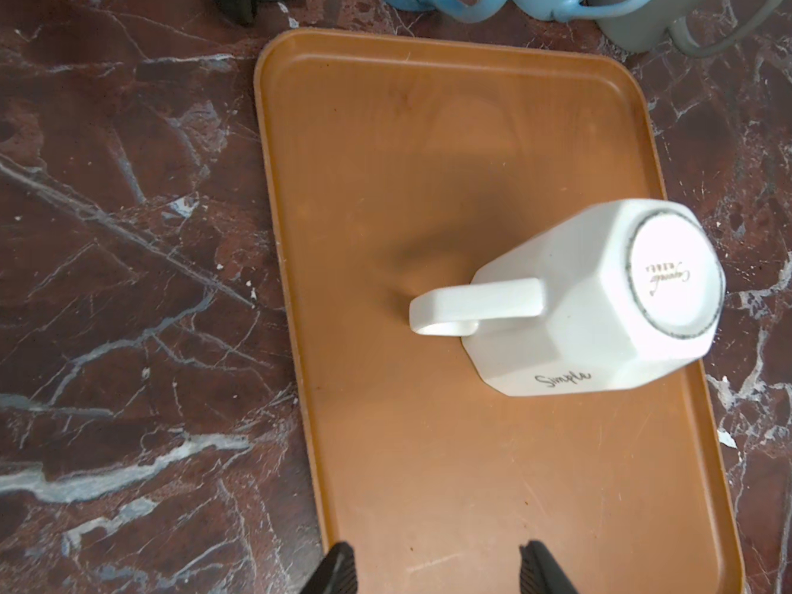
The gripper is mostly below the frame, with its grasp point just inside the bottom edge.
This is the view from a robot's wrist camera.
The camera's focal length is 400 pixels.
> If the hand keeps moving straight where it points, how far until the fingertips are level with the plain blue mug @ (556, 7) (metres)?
About 0.278m
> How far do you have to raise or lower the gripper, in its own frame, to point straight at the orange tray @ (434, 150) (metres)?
Up: 0.074m
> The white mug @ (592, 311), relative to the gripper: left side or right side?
Right
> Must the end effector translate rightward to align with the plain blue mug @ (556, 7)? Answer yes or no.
Yes
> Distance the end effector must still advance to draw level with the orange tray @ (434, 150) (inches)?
About 8.3in
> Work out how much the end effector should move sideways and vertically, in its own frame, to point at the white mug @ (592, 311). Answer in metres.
Right: 0.057m, up: 0.031m
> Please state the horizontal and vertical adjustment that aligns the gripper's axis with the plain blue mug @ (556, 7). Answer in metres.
Right: 0.086m, up: 0.155m
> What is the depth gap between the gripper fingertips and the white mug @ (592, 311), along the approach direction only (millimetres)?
About 71mm
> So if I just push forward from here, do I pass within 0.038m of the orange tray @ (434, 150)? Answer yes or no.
No
